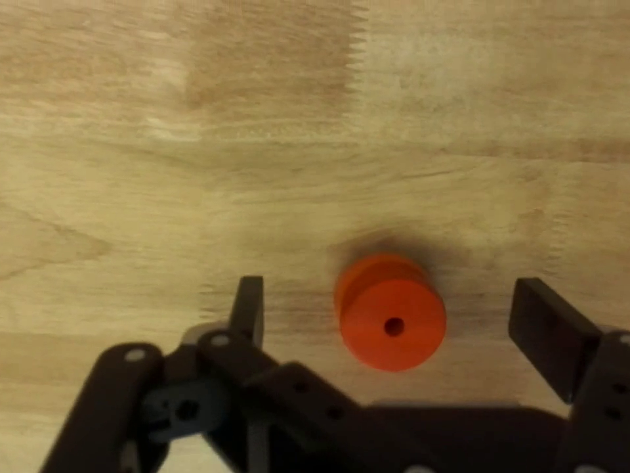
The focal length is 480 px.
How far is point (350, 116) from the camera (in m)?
0.165
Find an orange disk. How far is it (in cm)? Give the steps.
Location: (394, 348)
Opposite edges: (354, 261), (420, 364)
Span in the image = √((420 − 354)² + (364 − 261)²) = 122 px
Real span ≈ 4.2 cm
Distance from the camera = focal length × real span ÷ span in the image = 480 × 4.2 ÷ 122 = 16.5 cm
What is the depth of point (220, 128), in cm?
16.5
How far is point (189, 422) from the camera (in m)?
0.115
